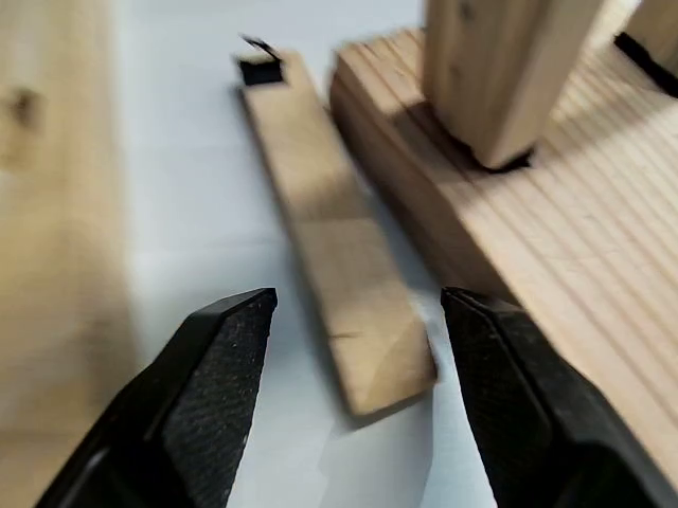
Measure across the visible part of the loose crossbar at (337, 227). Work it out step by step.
True size ≈ 3.2 cm
Edges: (291, 243), (376, 214)
Apparent size = sqrt((376 - 291)^2 + (243 - 214)^2) = 90 px
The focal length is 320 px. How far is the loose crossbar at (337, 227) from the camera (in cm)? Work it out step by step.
Distance from the camera = focal length * true size / apparent size = 320 * 3.2 / 90 = 11.4 cm
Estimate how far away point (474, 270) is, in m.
0.099
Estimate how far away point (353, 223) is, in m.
0.113
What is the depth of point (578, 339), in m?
0.085
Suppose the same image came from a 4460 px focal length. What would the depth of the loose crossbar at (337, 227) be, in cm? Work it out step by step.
Distance from the camera = focal length * true size / apparent size = 4460 * 3.2 / 90 = 158.6 cm
